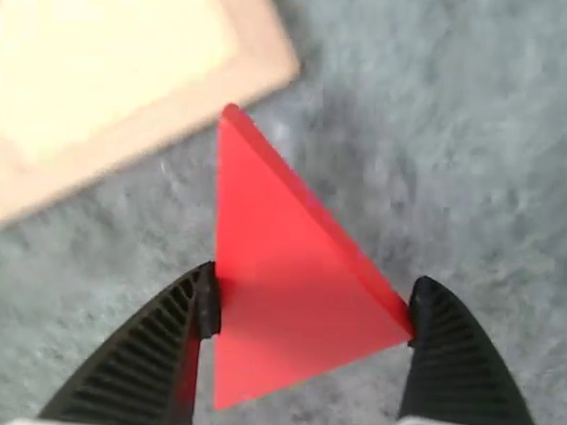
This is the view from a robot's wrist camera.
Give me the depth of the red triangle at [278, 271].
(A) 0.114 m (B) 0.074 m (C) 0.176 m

A

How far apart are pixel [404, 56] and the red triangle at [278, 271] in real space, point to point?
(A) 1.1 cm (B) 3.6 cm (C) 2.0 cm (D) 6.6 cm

D

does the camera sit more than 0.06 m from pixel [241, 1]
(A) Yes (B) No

A

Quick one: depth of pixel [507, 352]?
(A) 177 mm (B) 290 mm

A

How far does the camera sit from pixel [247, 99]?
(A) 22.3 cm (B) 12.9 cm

B

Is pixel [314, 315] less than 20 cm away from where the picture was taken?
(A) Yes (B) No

A

